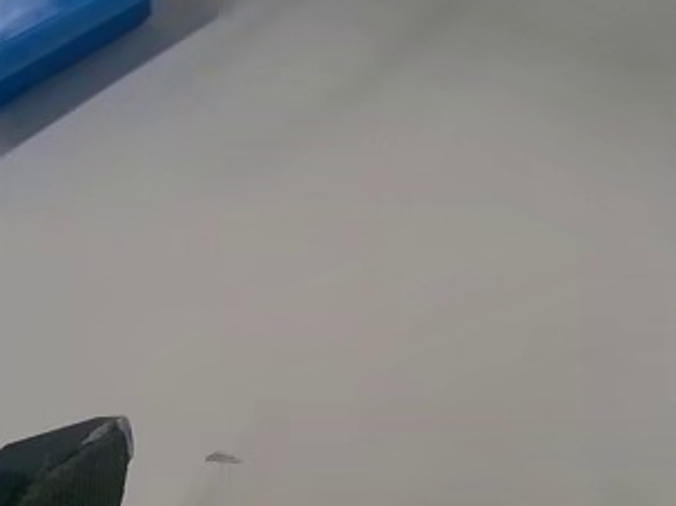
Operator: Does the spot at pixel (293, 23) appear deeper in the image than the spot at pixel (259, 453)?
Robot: yes
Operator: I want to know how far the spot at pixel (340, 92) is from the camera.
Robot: 29.2 centimetres or so.
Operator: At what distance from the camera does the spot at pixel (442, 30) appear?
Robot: Its depth is about 32.8 centimetres.
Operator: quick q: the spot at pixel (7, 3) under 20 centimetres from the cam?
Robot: no
